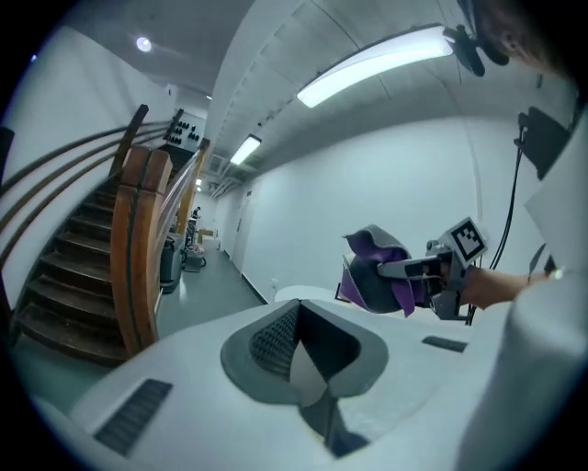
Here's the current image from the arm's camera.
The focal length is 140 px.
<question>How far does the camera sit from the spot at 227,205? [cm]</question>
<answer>It's about 474.5cm away.</answer>
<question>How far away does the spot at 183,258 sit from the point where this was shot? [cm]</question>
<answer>Approximately 194.2cm.</answer>
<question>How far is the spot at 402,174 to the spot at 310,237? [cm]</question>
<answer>Around 99.7cm, point to point.</answer>
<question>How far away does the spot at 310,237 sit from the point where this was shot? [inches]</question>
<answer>56.4in from the camera.</answer>
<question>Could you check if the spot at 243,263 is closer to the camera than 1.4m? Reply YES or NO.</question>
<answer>NO.</answer>
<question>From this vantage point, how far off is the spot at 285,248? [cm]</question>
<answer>It's about 172.7cm away.</answer>
